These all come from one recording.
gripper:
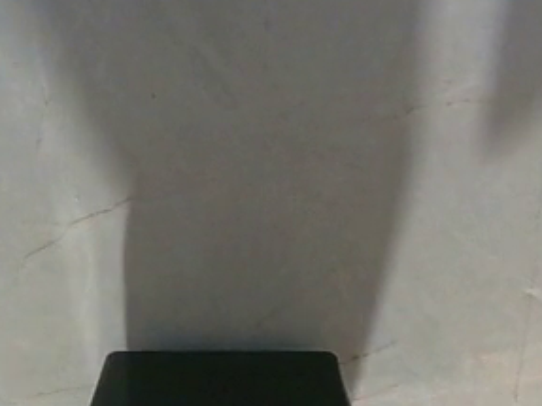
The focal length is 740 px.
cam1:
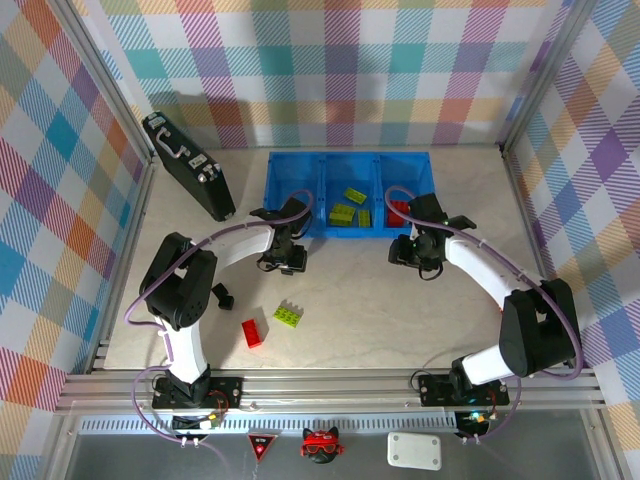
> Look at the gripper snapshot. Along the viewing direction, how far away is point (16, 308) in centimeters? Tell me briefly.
Seen from the camera, point (16, 308) lies at a depth of 10.3 cm.
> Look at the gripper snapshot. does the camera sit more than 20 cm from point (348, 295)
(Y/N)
N
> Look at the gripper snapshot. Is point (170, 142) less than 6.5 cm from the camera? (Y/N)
N
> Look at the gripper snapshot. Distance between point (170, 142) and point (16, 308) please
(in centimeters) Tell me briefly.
Going straight from point (170, 142) to point (16, 308) covers 3.3 cm.
